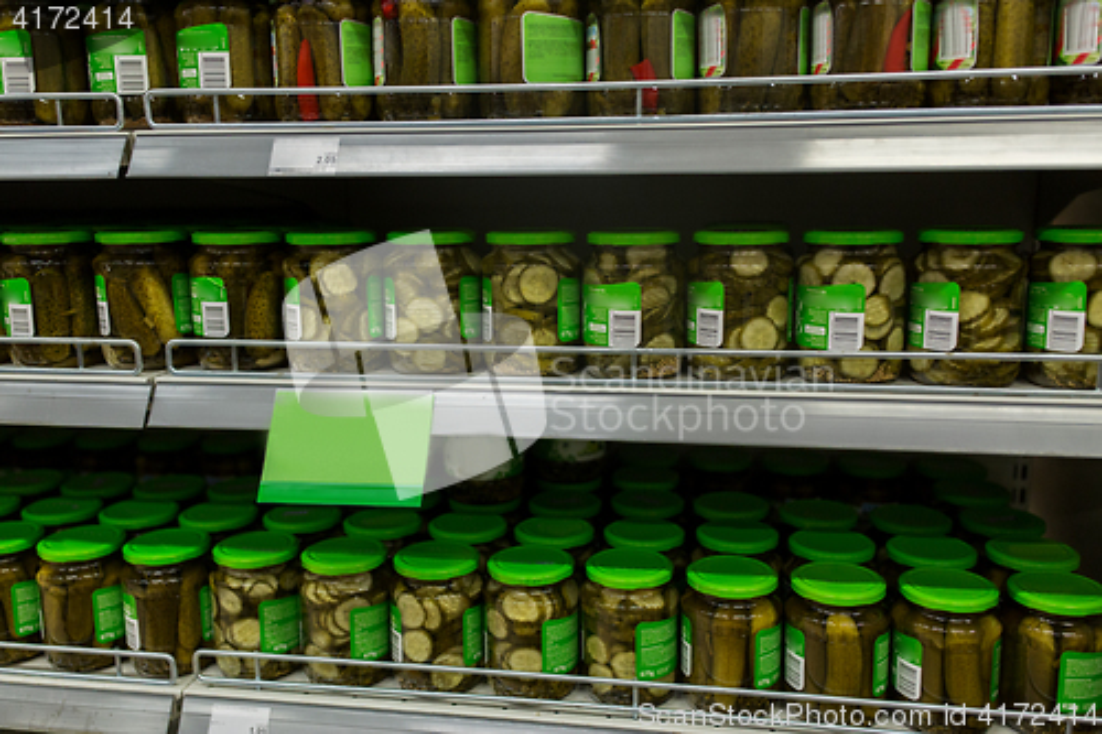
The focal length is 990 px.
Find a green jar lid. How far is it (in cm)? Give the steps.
Position in the image: (948, 591)
Endpoints: (900, 583), (997, 598)
Span in the image = sqrt((997 - 900)**2 + (598 - 583)**2) = 98 px
Physical span ~ 8.2 cm
Depth = focal length * physical span / span in the image = 990 * 8.2 / 98 = 82.8 cm
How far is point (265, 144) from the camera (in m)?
0.837
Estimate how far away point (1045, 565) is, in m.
0.876
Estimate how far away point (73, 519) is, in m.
1.014
